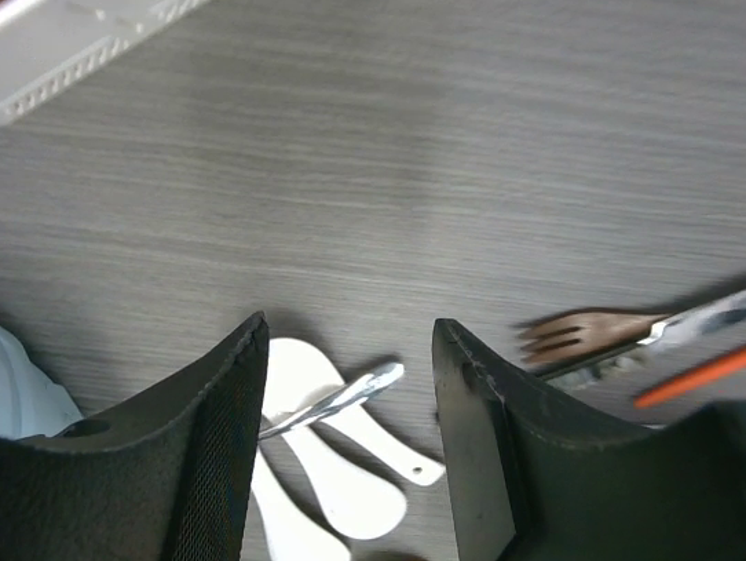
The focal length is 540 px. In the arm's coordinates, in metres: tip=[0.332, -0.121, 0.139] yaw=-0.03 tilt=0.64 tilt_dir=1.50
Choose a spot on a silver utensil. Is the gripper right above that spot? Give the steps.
Silver utensil: at (376, 381)
Spot straight below the gripper: (349, 238)
Offset right in the image ≈ 0.013 m
Offset up in the image ≈ -0.073 m
Image right, in the arm's axes = (cos(yaw), sin(yaw)) = (cos(-0.03), sin(-0.03)) = (1.000, -0.030)
Image up, in the arm's axes = (-sin(yaw), cos(yaw)) = (0.030, 1.000)
Move = offset right * image right + offset up * image up = 0.013 * (1.000, -0.030) + (-0.073) * (0.030, 1.000) = (0.011, -0.073) m
New position = tip + move = (0.332, -0.121) + (0.011, -0.073) = (0.343, -0.194) m
Length of the move = sqrt(0.011^2 + (-0.073)^2) = 0.074 m
Lined up (within 0.02 m)? 0.074 >= 0.02, so no
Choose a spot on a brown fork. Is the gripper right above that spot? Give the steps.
Brown fork: at (576, 334)
Spot straight below the gripper: (349, 238)
Offset right in the image ≈ 0.118 m
Offset up in the image ≈ -0.049 m
Image right, in the arm's axes = (cos(yaw), sin(yaw)) = (cos(-0.03), sin(-0.03)) = (1.000, -0.030)
Image up, in the arm's axes = (-sin(yaw), cos(yaw)) = (0.030, 1.000)
Move = offset right * image right + offset up * image up = 0.118 * (1.000, -0.030) + (-0.049) * (0.030, 1.000) = (0.117, -0.053) m
New position = tip + move = (0.332, -0.121) + (0.117, -0.053) = (0.449, -0.174) m
Length of the move = sqrt(0.117^2 + (-0.053)^2) = 0.128 m
Lined up (within 0.02 m)? 0.128 >= 0.02, so no
